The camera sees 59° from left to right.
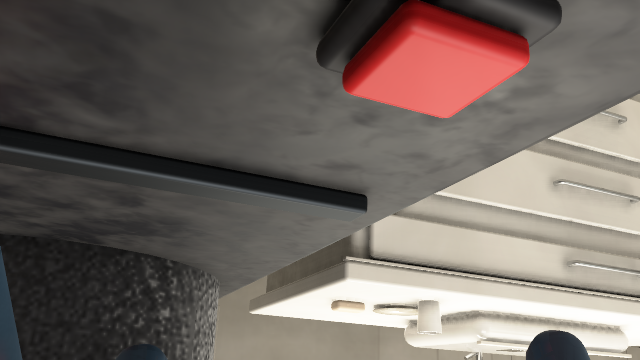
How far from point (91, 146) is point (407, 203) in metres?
0.235

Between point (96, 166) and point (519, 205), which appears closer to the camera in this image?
point (96, 166)

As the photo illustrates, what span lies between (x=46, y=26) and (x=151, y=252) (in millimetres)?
451

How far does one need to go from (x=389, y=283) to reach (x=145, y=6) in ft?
3.879

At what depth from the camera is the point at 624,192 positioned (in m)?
1.813

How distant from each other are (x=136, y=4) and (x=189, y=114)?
0.096m

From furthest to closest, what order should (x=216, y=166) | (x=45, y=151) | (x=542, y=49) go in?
(x=216, y=166), (x=45, y=151), (x=542, y=49)

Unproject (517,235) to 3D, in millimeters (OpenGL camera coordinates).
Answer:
(564, -159, -1611)

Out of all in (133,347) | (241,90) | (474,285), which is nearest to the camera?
(133,347)

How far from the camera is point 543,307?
1537 mm

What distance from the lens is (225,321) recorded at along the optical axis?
219.0cm

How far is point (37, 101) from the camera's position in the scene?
1.013 feet

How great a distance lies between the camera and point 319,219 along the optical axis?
499mm

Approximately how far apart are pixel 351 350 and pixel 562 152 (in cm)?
117.3

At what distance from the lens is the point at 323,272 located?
4.663ft

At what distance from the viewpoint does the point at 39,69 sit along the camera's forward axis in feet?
0.906

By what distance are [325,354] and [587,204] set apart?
1.177 m

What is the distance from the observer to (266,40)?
244 mm

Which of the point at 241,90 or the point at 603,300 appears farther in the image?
the point at 603,300

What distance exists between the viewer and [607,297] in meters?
1.615

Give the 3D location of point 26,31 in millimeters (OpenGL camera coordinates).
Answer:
(-128, 65, -246)

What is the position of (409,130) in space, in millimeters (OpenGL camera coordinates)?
(51, 28, -321)
